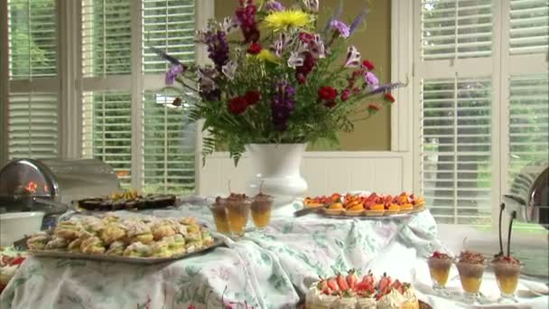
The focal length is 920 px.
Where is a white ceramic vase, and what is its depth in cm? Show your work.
Position in the image: (276, 171)
Edge pixels: (263, 144), (292, 201)
Size in the image = sqrt((292 - 263)^2 + (201 - 144)^2) = 64 px
Actual size: about 19.8 cm
Depth = focal length * actual size / size in the image = 920 * 19.8 / 64 = 284.6 cm
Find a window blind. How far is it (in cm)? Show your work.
Position in the image: (456, 150)
Edge pixels: (454, 79), (460, 222)
Size in the image = sqrt((460 - 454)^2 + (222 - 79)^2) = 143 px
Actual size: about 71.2 cm
Depth = focal length * actual size / size in the image = 920 * 71.2 / 143 = 458.1 cm
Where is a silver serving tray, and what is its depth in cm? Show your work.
Position in the image: (121, 258)
Edge pixels: (32, 255), (222, 244)
Size in the image = sqrt((222 - 32)^2 + (255 - 244)^2) = 190 px
Actual size: about 47.3 cm
Depth = focal length * actual size / size in the image = 920 * 47.3 / 190 = 229.0 cm
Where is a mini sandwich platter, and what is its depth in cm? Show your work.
Position in the image: (124, 239)
Edge pixels: (26, 241), (219, 239)
Size in the image = sqrt((219 - 26)^2 + (241 - 239)^2) = 193 px
Actual size: about 46.8 cm
Depth = focal length * actual size / size in the image = 920 * 46.8 / 193 = 223.1 cm
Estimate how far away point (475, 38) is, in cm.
456.6
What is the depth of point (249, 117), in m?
2.826
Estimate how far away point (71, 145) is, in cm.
566.0
